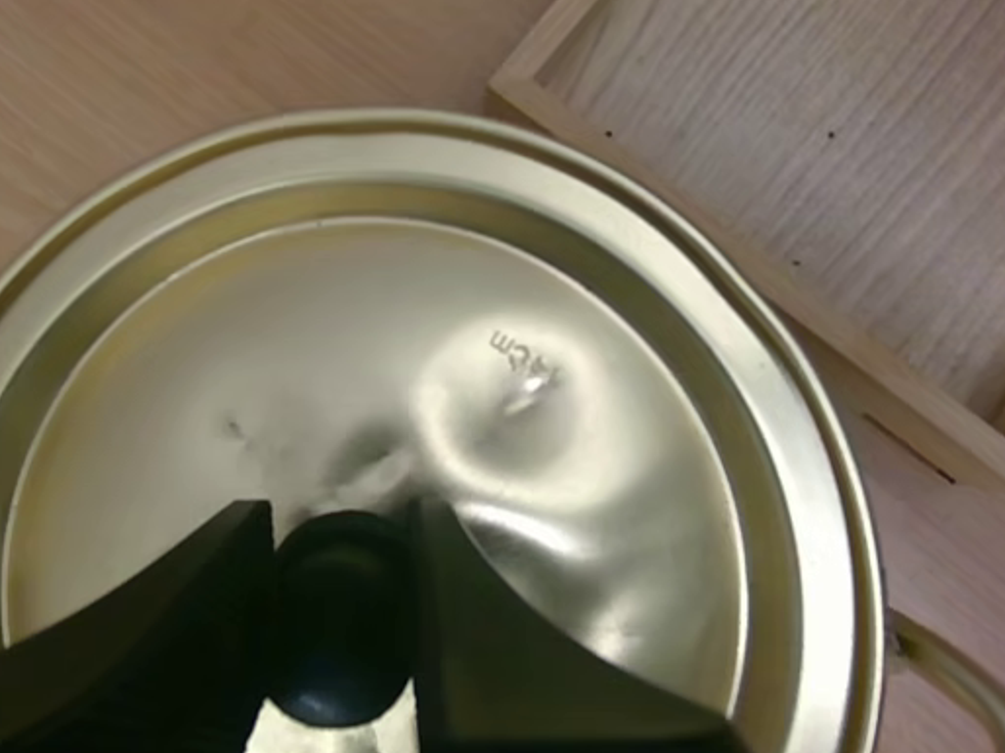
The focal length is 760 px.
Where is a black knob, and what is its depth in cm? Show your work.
Pixel: (341, 626)
Edge pixels: (341, 511), (341, 728)
Size in the image = 728 - 511 = 217 px
Actual size ≈ 3.3 cm
Distance = focal length · actual size / size in the image = 760 · 3.3 / 217 = 11.6 cm
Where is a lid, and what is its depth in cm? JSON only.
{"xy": [566, 464], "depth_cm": 13.5}
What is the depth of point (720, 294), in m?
0.128
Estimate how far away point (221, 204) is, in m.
0.136
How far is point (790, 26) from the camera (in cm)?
20.1
